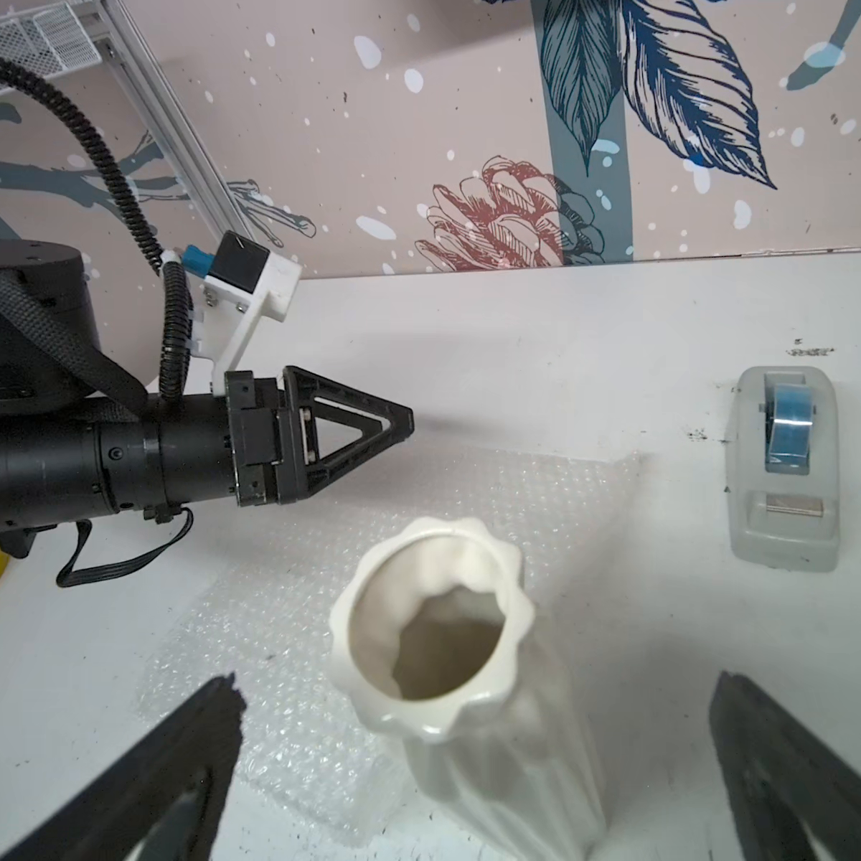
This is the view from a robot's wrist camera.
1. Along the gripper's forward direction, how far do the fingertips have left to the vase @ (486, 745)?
Estimated 0.008 m.
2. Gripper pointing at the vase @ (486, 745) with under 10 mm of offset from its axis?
No.
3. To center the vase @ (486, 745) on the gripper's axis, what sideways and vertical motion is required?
Shift 0.001 m right and 0.027 m down.
